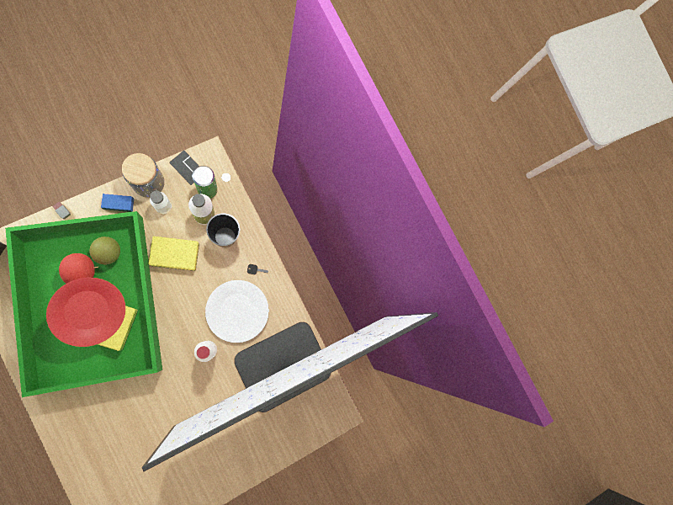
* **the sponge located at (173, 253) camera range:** 1.3 m
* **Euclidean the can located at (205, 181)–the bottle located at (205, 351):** 0.4 m
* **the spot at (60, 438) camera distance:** 1.2 m
